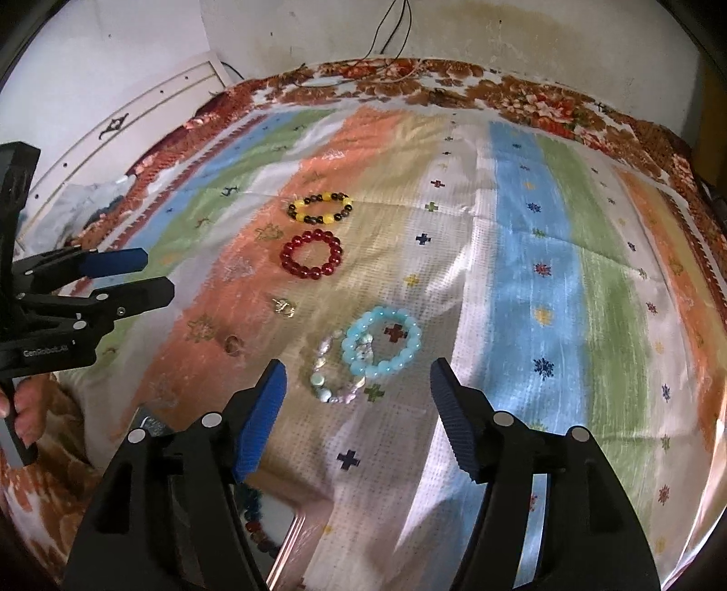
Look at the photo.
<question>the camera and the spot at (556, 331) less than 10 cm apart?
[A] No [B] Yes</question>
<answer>[A]</answer>
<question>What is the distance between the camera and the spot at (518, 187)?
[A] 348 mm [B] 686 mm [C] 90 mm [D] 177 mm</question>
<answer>[A]</answer>
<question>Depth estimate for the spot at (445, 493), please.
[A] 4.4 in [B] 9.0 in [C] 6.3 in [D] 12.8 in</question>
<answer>[C]</answer>
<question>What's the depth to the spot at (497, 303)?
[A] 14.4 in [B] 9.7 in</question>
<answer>[B]</answer>
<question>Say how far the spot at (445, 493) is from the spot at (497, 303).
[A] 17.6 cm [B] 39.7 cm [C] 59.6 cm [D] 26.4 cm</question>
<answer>[A]</answer>
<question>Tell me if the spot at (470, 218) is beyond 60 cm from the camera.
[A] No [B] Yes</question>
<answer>[A]</answer>
